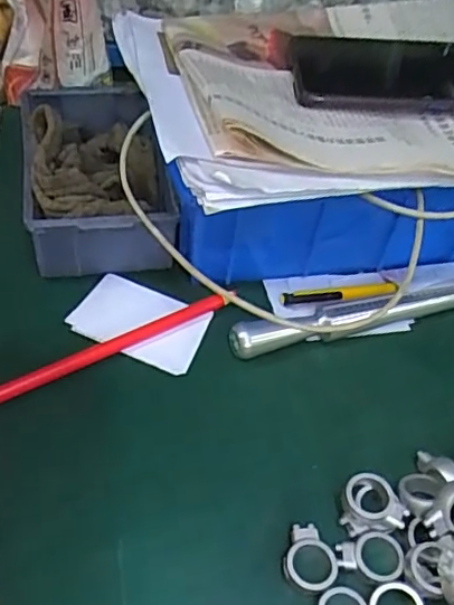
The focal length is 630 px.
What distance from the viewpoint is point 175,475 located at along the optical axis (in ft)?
1.126

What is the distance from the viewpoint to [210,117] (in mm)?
359

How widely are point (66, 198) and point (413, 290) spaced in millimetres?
230

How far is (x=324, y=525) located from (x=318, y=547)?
15mm

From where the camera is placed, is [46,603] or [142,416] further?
[142,416]

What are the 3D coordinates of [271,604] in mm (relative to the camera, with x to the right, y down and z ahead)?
(22, 146, 297)

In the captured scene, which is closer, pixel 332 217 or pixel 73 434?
pixel 73 434

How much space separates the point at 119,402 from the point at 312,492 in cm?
12.4

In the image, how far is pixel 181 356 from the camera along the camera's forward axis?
392 mm

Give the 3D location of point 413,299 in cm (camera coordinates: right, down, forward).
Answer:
(12.3, -0.2, 42.2)

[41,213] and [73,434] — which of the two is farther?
[41,213]

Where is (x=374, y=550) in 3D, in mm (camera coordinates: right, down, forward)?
(76, 128, 318)

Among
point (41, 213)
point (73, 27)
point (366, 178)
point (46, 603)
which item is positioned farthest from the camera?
point (73, 27)

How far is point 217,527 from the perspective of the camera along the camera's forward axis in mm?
323

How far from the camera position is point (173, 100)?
1.411 ft

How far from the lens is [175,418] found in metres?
0.368

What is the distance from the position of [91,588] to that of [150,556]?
32 mm

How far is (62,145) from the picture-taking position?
1.344 ft

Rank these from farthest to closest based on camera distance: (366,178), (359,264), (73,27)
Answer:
(73,27), (359,264), (366,178)

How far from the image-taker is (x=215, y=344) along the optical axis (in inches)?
15.95

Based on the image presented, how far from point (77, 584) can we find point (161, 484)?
0.067 m

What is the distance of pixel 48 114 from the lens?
17.04 inches

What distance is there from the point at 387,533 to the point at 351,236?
196mm
